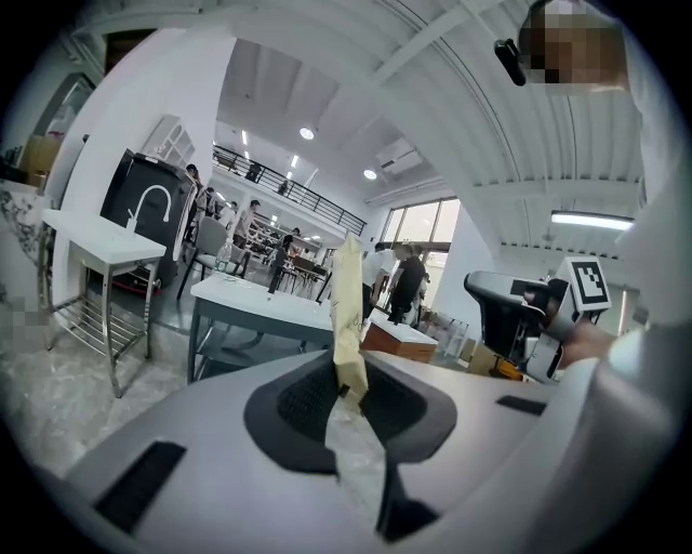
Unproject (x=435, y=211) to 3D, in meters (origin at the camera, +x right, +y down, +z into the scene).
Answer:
(3.076, -2.145, 5.014)

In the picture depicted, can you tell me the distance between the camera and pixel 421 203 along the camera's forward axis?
5627mm

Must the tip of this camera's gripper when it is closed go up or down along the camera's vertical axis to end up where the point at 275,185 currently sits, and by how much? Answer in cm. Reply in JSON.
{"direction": "up", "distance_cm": 352.8}

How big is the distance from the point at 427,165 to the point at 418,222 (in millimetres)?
2039

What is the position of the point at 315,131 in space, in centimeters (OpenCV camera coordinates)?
(-108.2, -501.5, 461.2)

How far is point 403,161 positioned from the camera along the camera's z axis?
4.70 metres

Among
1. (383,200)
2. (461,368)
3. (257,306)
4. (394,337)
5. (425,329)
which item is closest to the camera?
(257,306)

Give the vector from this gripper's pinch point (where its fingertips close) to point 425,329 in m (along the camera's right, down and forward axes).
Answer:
(1.767, 1.196, 3.214)

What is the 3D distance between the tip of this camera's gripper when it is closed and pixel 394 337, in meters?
1.19

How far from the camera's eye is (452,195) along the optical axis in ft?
15.00

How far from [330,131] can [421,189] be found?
384.3 centimetres

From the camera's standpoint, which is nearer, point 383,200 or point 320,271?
point 320,271

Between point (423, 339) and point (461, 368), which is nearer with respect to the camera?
point (423, 339)

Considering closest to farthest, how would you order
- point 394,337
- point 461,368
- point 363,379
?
point 363,379, point 394,337, point 461,368

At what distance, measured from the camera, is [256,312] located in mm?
619

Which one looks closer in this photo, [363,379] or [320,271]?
[363,379]

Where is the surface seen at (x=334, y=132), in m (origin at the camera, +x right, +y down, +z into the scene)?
(-0.395, -4.939, 4.640)

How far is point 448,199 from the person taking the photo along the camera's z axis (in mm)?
4714

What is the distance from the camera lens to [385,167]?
4.76 m

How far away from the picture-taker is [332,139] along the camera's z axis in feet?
16.09

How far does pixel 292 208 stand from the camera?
581.7cm

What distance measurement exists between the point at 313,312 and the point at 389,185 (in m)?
7.02

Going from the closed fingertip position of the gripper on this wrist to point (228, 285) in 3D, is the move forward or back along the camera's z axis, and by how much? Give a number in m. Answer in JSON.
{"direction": "forward", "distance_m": 0.605}

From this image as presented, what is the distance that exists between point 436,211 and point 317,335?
5841 millimetres

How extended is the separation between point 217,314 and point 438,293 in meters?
4.31

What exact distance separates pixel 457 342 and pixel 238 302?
3774 mm

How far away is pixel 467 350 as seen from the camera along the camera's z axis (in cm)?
276.9
